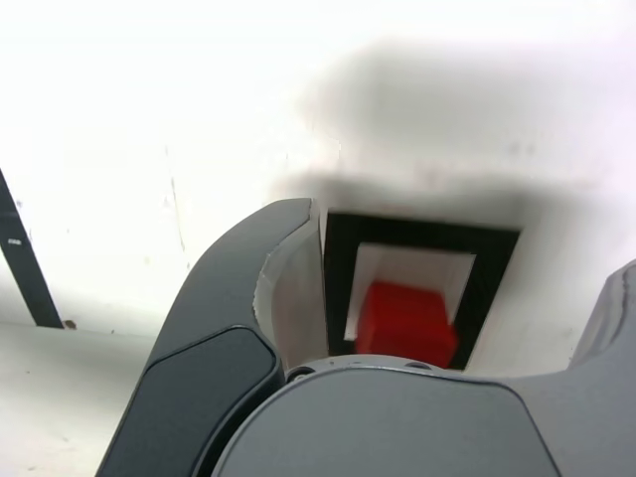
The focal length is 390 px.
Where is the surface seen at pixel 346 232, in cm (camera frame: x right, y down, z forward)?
(1.6, -0.4, 20.1)

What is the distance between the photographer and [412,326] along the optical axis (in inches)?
7.41

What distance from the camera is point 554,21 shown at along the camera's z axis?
0.145m

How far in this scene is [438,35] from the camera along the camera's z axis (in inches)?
5.94

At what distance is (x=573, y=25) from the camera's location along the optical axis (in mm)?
145

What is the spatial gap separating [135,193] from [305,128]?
0.313 feet

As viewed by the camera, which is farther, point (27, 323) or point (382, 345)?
point (27, 323)

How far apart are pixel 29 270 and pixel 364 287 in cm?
20.3

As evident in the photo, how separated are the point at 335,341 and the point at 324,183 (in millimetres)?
106

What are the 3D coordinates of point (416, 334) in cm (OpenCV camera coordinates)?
(4.9, 4.6, 18.5)

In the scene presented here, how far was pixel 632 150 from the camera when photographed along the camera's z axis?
167mm

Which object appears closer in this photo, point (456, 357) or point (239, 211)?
point (239, 211)

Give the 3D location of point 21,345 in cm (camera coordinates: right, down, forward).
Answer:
(-20.8, 7.5, 27.2)

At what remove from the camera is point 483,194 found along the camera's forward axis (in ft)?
0.603

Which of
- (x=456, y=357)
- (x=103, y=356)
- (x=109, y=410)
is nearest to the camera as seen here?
(x=456, y=357)

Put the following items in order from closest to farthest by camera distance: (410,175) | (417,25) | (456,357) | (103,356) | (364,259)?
1. (417,25)
2. (410,175)
3. (364,259)
4. (456,357)
5. (103,356)

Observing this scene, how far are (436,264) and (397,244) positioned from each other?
2.5 centimetres

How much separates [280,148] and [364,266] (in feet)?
0.255

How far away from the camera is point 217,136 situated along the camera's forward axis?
0.591 feet

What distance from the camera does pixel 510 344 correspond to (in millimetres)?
232

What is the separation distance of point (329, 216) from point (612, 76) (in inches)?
5.15

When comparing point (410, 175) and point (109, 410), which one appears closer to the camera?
point (410, 175)

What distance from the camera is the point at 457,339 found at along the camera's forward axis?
0.769ft
